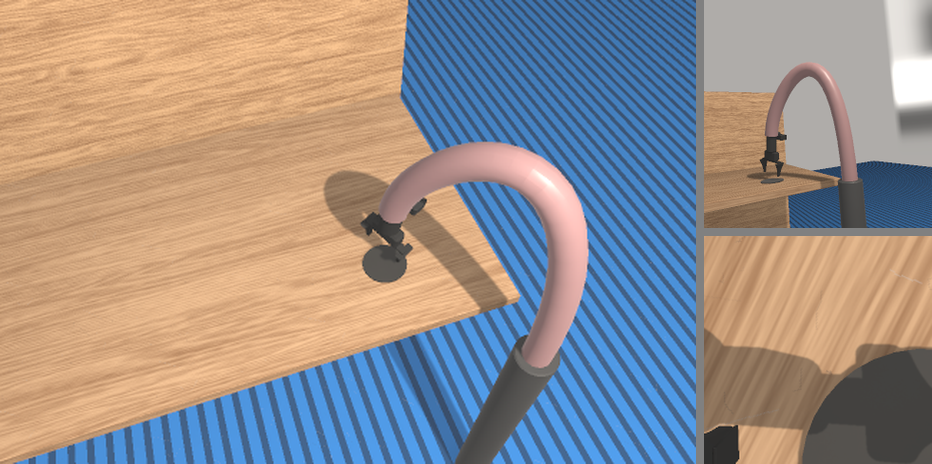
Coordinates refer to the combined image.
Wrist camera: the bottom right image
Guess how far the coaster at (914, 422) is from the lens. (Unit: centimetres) Its depth is about 16.9 centimetres.
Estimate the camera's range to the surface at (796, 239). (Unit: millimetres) 188 millimetres.
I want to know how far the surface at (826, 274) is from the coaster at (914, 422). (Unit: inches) ~2.7 inches
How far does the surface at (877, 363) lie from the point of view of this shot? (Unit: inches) I'd estimate 6.8 inches.
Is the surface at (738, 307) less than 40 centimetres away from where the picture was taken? Yes
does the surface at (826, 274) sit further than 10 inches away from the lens No
